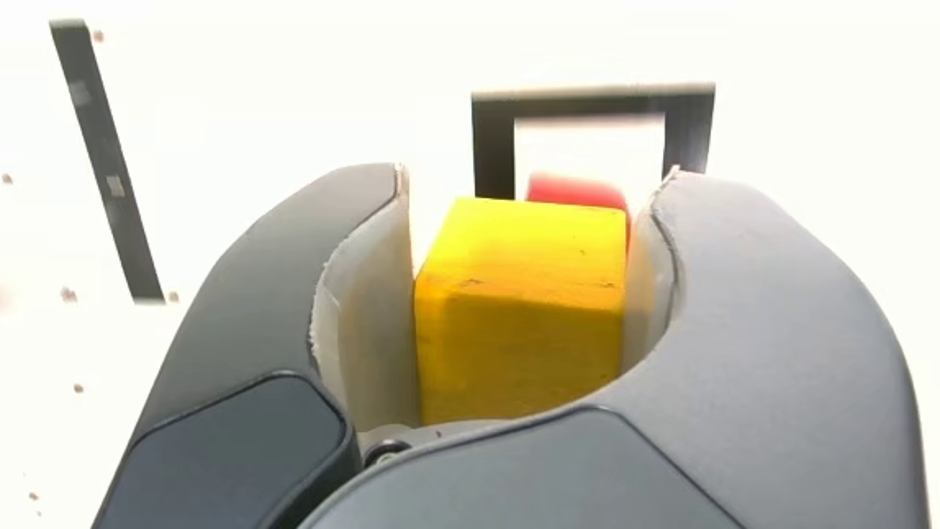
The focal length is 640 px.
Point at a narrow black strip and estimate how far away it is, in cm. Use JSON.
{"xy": [72, 36], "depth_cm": 29.1}
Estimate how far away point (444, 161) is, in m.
0.284
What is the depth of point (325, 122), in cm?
28.7
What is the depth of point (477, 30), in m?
0.259
